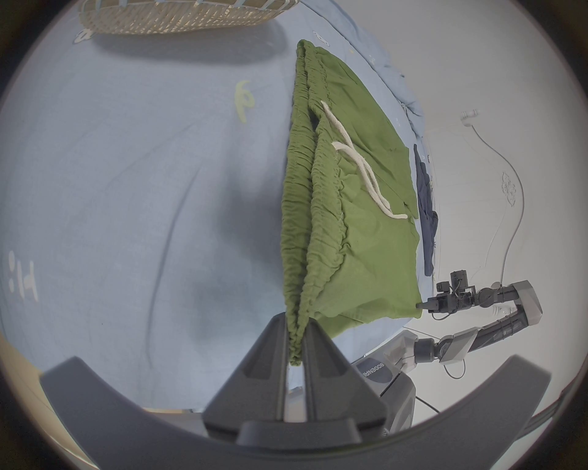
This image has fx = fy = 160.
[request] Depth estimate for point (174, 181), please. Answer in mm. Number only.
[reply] 84
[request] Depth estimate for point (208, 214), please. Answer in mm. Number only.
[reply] 99
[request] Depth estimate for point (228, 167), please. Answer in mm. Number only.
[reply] 107
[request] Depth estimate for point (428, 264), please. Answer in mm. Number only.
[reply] 562
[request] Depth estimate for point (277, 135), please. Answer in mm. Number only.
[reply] 134
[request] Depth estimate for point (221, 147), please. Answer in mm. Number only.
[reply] 104
